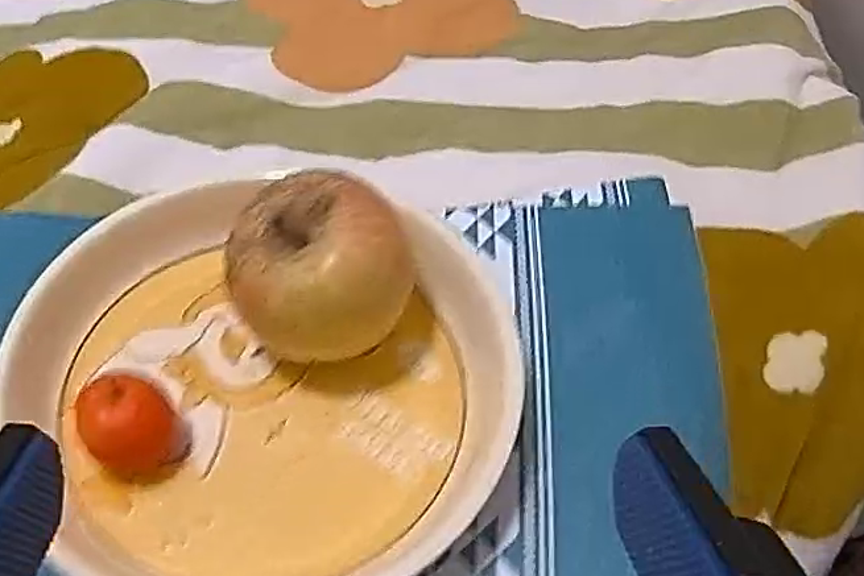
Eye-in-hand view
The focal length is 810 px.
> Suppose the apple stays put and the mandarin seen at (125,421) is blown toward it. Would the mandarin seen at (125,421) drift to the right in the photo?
yes
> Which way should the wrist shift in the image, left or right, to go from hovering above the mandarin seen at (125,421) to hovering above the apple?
right
